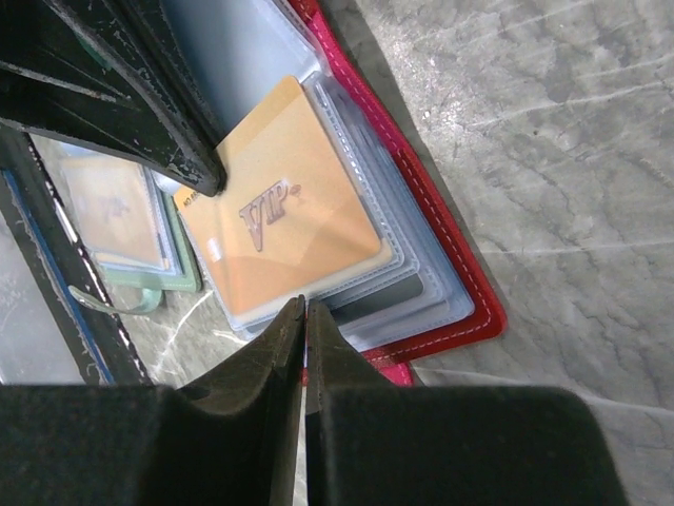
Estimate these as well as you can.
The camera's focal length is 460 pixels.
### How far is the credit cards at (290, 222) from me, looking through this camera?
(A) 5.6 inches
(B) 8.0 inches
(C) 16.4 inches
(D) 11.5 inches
(A)

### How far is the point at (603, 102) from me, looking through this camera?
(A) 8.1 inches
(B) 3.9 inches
(B)

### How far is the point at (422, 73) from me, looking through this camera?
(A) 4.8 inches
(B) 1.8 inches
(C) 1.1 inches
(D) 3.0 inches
(A)

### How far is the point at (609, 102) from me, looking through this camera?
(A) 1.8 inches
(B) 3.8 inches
(B)

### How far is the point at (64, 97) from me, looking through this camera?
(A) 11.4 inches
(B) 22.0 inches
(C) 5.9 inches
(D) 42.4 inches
(C)

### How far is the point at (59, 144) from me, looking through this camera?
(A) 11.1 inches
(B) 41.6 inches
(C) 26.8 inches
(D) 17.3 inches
(A)

